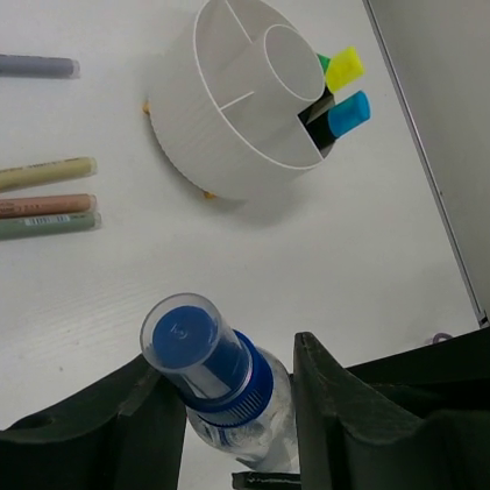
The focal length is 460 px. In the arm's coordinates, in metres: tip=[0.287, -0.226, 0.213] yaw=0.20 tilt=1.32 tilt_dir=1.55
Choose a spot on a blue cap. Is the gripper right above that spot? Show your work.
Blue cap: pixel (349, 113)
Going straight down, the gripper lands at: (53, 393)
Offset right in the picture ≈ 0.154 m
Offset up in the picture ≈ 0.220 m
Picture right, in the arm's axes = (cos(yaw), sin(yaw)) = (cos(0.20), sin(0.20)) = (0.980, 0.199)
Picture up, in the arm's axes = (-sin(yaw), cos(yaw)) = (-0.199, 0.980)
Move = offset right × picture right + offset up × picture up = 0.154 × (0.980, 0.199) + 0.220 × (-0.199, 0.980) = (0.107, 0.246) m
Goal = tip + move = (0.287, -0.226) + (0.107, 0.246) = (0.394, 0.020) m
Distance to move = √(0.107² + 0.246²) = 0.268 m
Lined up (within 0.02 m)? 0.268 ≥ 0.02, so no
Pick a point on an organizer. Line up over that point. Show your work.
Organizer: pixel (233, 84)
Going straight down, the gripper lands at: (53, 393)
Offset right in the picture ≈ 0.068 m
Offset up in the picture ≈ 0.226 m
Picture right, in the arm's axes = (cos(yaw), sin(yaw)) = (cos(0.20), sin(0.20)) = (0.980, 0.199)
Picture up, in the arm's axes = (-sin(yaw), cos(yaw)) = (-0.199, 0.980)
Move = offset right × picture right + offset up × picture up = 0.068 × (0.980, 0.199) + 0.226 × (-0.199, 0.980) = (0.022, 0.235) m
Goal = tip + move = (0.287, -0.226) + (0.022, 0.235) = (0.309, 0.009) m
Distance to move = √(0.022² + 0.235²) = 0.236 m
Lined up before the move (within 0.02 m)? 0.236 ≥ 0.02, so no
